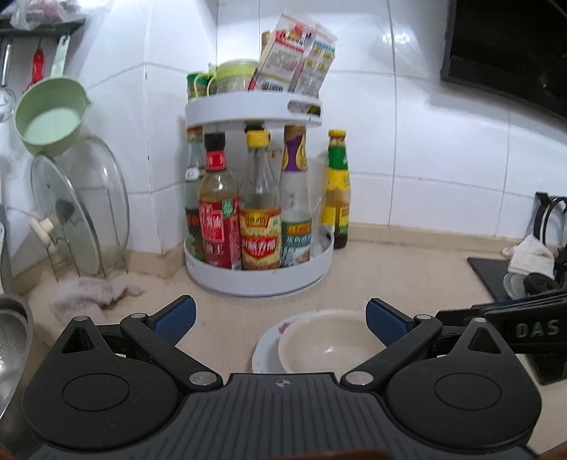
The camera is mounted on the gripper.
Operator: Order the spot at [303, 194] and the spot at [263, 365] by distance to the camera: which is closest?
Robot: the spot at [263, 365]
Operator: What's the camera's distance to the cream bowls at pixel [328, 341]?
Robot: approx. 274 millimeters
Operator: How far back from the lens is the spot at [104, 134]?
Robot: approx. 420 millimeters
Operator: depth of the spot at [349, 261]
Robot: approx. 553 millimeters
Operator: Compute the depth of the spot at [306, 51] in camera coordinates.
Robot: approx. 310 millimeters
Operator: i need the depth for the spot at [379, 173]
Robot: approx. 598 millimeters
